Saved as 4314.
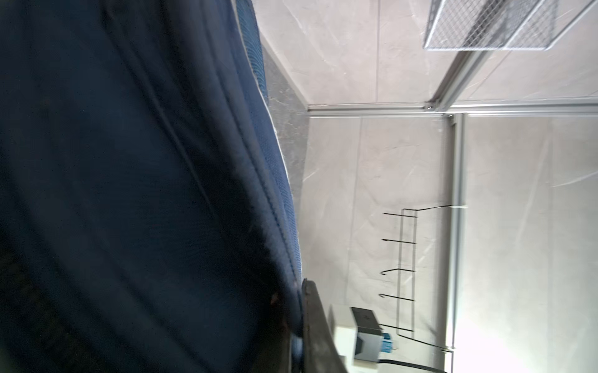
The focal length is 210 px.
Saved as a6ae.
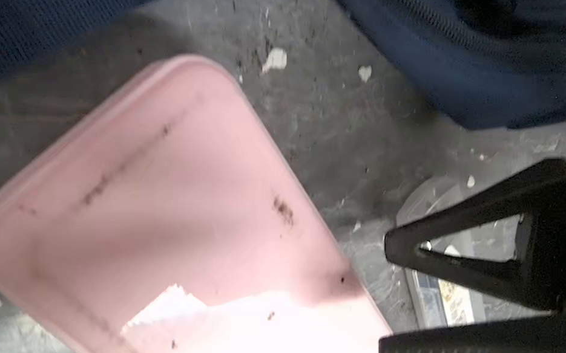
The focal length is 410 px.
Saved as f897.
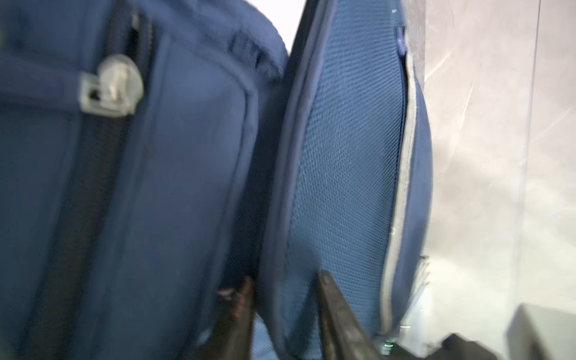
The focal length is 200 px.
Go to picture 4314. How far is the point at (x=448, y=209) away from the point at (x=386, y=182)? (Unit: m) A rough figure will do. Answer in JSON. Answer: {"answer_m": 0.19}
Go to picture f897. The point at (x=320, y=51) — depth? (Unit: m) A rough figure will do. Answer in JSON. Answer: {"answer_m": 0.08}
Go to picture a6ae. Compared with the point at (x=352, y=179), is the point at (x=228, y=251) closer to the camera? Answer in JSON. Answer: {"answer": true}
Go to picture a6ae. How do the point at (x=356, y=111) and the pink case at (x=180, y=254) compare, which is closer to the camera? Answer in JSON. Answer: {"answer": "pink case at (x=180, y=254)"}
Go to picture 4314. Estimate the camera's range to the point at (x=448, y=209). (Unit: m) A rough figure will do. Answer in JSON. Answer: {"answer_m": 0.63}
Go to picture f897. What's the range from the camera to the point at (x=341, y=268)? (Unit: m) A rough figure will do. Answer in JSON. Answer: {"answer_m": 0.11}
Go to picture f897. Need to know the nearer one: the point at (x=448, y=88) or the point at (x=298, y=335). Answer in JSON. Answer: {"answer": "point at (x=298, y=335)"}
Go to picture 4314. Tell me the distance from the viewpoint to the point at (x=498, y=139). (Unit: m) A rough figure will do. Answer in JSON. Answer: {"answer_m": 0.61}
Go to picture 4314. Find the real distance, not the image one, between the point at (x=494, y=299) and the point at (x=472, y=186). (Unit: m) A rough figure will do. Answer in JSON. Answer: {"answer_m": 0.29}
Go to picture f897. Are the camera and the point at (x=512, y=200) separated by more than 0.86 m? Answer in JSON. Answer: {"answer": false}
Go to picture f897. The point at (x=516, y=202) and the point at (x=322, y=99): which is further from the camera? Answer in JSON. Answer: {"answer": "point at (x=516, y=202)"}
